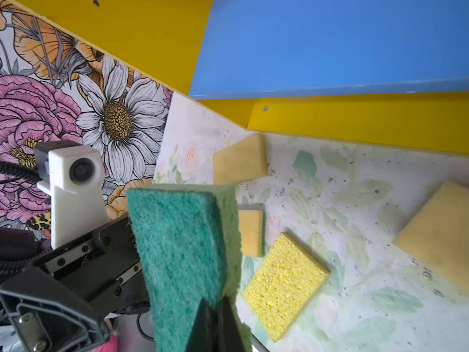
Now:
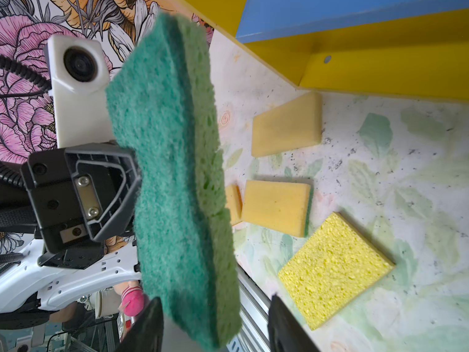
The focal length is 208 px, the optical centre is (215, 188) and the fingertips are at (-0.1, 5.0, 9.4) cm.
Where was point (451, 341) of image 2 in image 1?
[374, 330]
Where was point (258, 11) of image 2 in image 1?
[204, 79]
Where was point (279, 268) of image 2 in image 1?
[244, 288]
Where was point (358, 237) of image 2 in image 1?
[301, 252]
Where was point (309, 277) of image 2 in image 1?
[268, 293]
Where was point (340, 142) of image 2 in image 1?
[281, 173]
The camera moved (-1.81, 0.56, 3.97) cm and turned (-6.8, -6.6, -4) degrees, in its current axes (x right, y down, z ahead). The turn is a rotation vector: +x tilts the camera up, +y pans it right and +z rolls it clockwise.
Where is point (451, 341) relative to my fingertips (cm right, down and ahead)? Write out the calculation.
Same point in image 1: (374, 330)
Lens distortion: small
With the camera's turn undone = (374, 330) rotated by (6.8, 6.6, 4) degrees = (391, 319)
Shift in x = 391 - 451 = -60 px
Pixels from centre = 391 - 215 = 176 px
Depth = (focal length · move right - pixels from centre · move ahead) / shift = (208 · (-1.81) - 176 · 3.97) / (-60) = (-376.48 - 698.72) / (-60) = -1075.2 / (-60) = 17.9 cm
Right of the camera ≈ 20.6 cm
Down from the camera ≈ 12.3 cm
Offset = (right, down, depth) - fingertips = (20.6, 12.3, 17.9) - (-0.1, 5.0, 9.4) = (20.7, 7.3, 8.5) cm
If I closed now, would that point be between the fingertips? no
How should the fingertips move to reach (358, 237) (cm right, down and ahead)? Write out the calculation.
Same point in image 1: (301, 252)
Lens distortion: small
With the camera's turn undone = (301, 252) rotated by (6.8, 6.6, 4) degrees = (323, 235)
Shift in x = 323 - 358 = -35 px
Pixels from centre = 323 - 215 = 108 px
Depth = (focal length · move right - pixels from centre · move ahead) / shift = (208 · (-1.81) - 108 · 3.97) / (-35) = (-376.48 - 428.76) / (-35) = -805.24 / (-35) = 23.0 cm
Right of the camera ≈ 16.0 cm
Down from the camera ≈ 5.0 cm
Offset = (right, down, depth) - fingertips = (16.0, 5.0, 23.0) - (-0.1, 5.0, 9.4) = (16.1, 0.0, 13.6) cm
If I closed now, would that point be between the fingertips? no
